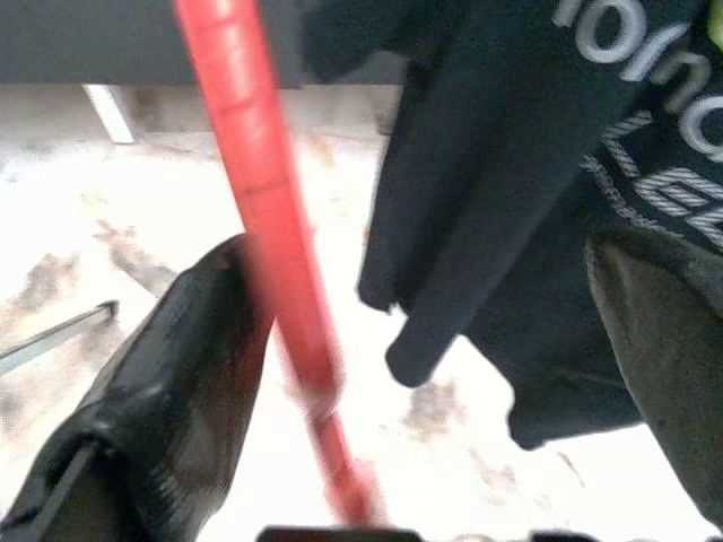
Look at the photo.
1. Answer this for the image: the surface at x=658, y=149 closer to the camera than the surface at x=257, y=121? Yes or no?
no
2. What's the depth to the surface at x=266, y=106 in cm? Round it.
7
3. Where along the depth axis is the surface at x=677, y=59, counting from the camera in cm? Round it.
19
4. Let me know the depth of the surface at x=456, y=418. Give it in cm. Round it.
73
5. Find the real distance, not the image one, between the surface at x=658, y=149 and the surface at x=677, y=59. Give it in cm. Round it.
4
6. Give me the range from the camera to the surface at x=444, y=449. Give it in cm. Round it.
71
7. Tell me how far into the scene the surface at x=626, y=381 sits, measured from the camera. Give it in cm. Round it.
9
